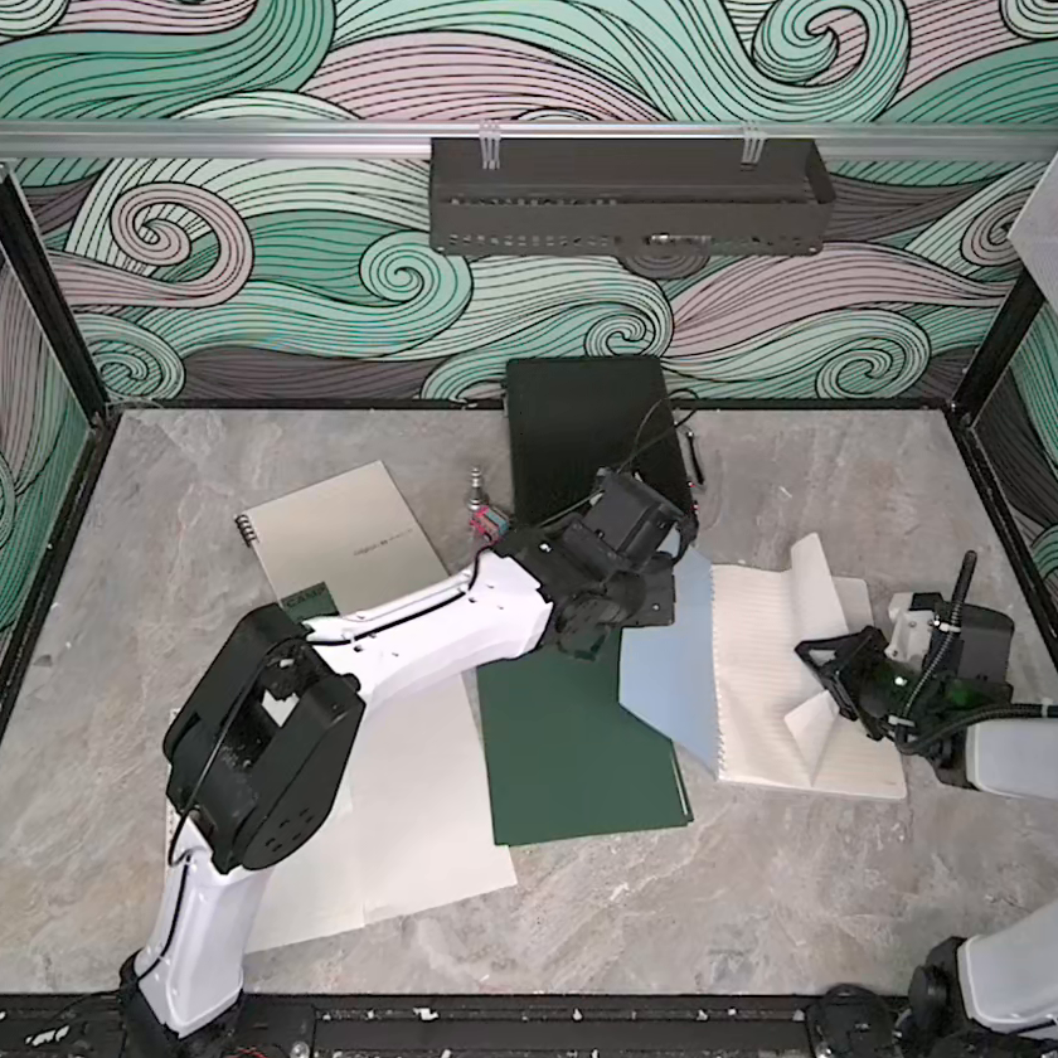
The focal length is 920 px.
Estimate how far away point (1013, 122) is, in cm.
97.4
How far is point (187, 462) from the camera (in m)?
1.181
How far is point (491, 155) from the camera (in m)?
0.960
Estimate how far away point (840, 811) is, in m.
0.886
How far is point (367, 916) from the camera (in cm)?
81.7
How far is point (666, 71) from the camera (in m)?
0.939
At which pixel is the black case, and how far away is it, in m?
(572, 418), 1.166 m
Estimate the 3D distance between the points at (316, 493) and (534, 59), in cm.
55.4
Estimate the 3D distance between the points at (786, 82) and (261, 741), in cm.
82.8
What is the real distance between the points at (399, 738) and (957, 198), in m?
0.869
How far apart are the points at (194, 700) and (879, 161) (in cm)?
91.5
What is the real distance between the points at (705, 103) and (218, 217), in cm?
56.5
